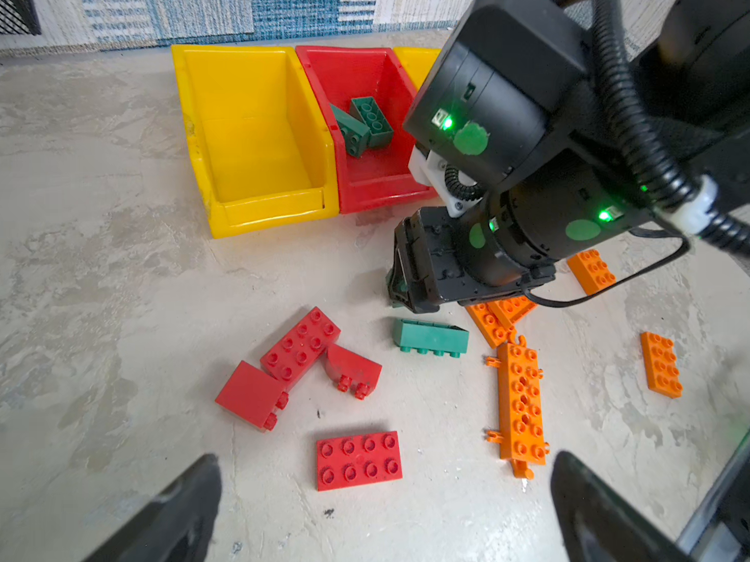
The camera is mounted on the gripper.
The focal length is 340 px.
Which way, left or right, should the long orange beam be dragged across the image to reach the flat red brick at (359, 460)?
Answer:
left
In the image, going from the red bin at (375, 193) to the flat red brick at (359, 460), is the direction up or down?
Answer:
down
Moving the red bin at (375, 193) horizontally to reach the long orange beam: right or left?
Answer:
right
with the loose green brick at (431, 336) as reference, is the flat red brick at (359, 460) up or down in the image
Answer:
down
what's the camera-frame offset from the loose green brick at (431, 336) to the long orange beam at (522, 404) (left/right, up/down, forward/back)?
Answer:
81mm to the right, 57mm down, 7mm back
